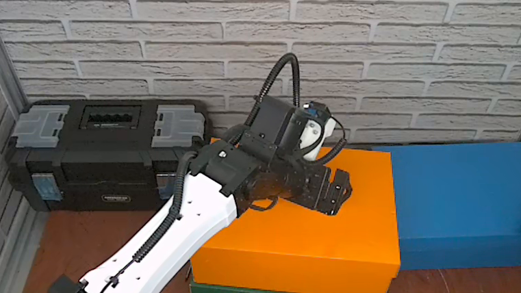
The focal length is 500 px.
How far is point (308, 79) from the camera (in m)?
1.107
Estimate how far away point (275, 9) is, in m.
0.975
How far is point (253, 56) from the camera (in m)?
1.058
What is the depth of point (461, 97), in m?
1.141
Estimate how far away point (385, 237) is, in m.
0.787
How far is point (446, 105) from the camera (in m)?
1.158
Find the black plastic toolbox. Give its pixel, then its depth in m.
(61, 155), 0.990 m
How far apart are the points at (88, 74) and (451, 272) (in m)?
0.888
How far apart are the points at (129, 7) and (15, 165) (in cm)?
38.6
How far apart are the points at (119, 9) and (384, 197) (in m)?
0.627
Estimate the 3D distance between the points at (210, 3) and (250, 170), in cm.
54.3
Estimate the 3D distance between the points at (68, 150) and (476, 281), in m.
0.867
